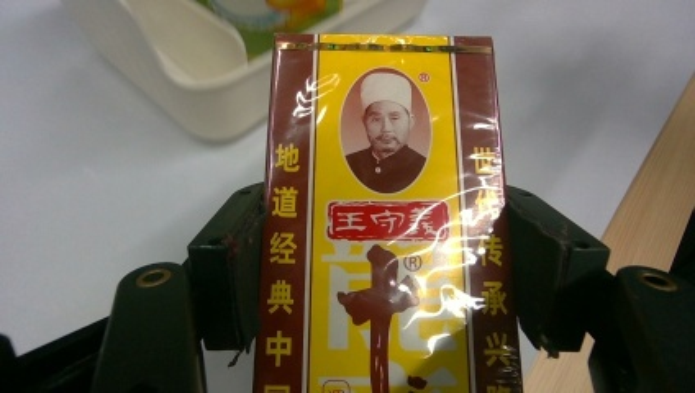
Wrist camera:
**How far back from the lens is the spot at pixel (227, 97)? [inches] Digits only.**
6.6

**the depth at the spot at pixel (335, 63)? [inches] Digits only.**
3.3

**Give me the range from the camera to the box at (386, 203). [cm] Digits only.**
7.7

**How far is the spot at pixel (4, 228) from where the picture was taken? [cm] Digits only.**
16.4

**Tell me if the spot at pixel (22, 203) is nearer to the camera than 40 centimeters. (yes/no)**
Yes

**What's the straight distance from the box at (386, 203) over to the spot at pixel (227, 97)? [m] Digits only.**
0.122

